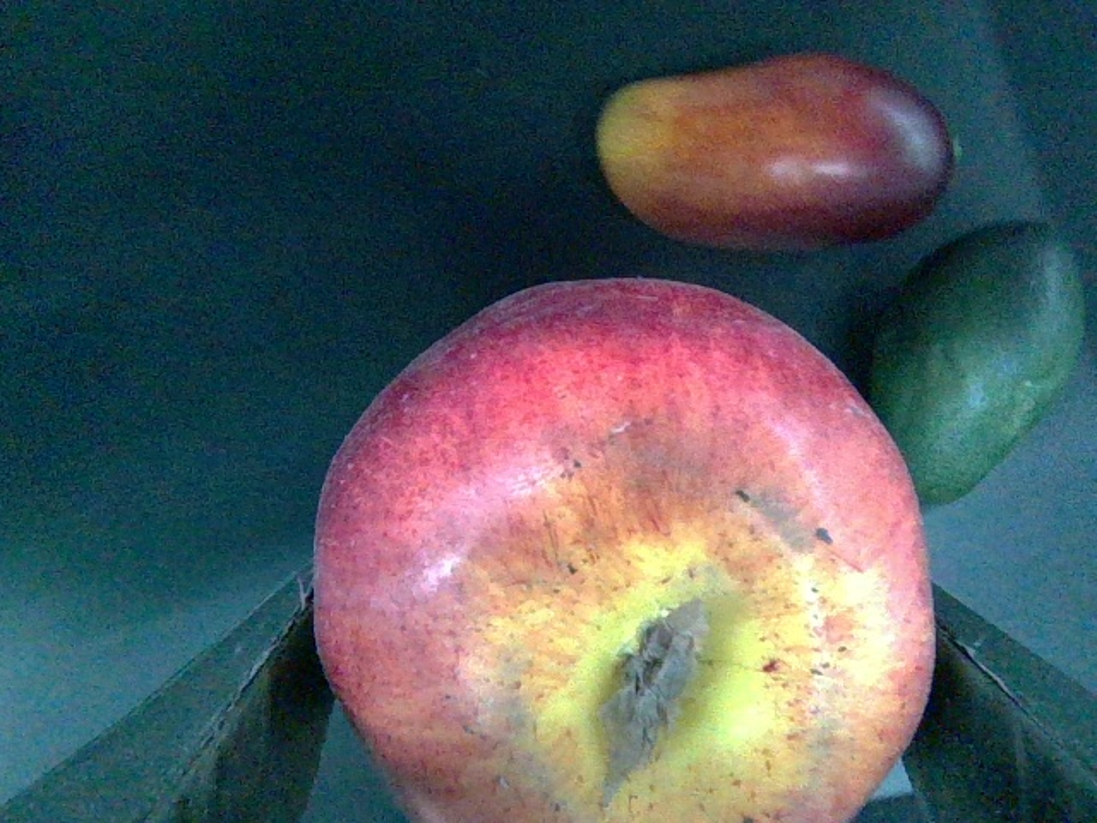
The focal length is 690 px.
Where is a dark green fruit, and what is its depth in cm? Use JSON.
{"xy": [977, 350], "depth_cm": 21.3}
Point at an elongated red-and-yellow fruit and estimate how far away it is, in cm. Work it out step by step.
Position in the image: (780, 150)
Edge pixels: (604, 174), (948, 135)
Size in pixels = √((948 − 604)² + (174 − 135)²) = 346 px
Physical size ≈ 11.3 cm
Distance from the camera = focal length × physical size ÷ size in pixels = 690 × 11.3 ÷ 346 = 22.5 cm
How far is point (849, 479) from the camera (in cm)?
6.9
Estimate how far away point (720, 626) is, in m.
0.07
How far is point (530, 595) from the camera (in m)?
0.06
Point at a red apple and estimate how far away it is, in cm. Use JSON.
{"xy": [628, 564], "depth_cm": 6.5}
